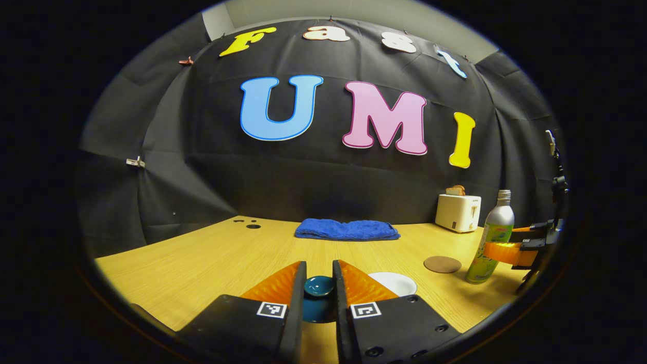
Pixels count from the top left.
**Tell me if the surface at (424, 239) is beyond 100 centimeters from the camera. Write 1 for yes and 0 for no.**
0

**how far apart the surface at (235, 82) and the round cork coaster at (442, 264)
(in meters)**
1.024 meters

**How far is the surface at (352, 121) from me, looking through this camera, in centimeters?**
58.9 centimeters

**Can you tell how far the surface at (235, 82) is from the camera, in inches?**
20.8 inches

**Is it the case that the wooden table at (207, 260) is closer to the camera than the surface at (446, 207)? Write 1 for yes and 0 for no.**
1

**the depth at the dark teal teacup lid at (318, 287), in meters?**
0.097 meters

